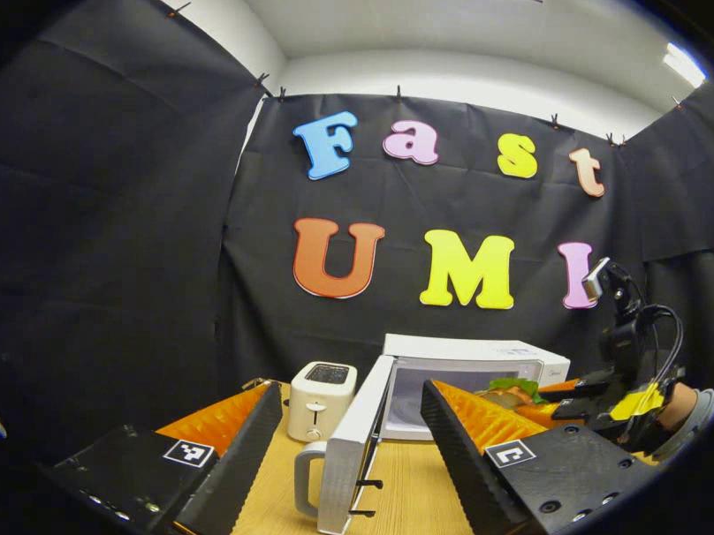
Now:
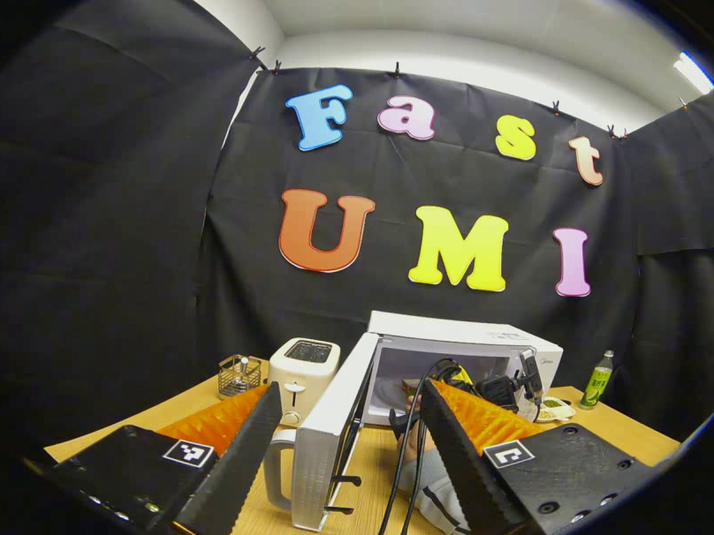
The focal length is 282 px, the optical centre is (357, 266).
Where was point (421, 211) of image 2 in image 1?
[429, 235]
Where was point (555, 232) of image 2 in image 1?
[560, 247]
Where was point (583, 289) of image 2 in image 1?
[590, 300]
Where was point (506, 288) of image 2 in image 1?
[515, 305]
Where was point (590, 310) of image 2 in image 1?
[598, 321]
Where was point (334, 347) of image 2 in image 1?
[351, 369]
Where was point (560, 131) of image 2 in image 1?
[560, 144]
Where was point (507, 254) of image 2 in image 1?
[514, 272]
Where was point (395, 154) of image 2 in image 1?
[401, 180]
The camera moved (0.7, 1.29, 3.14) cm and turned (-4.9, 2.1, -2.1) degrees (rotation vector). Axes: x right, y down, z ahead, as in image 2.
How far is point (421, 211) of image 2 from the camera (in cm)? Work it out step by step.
In image 1: (429, 235)
Lens distortion: too large to triangulate
Depth ~ 91.8 cm
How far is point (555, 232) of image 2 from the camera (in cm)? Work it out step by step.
In image 1: (560, 247)
Lens distortion: too large to triangulate
Depth ~ 84.4 cm
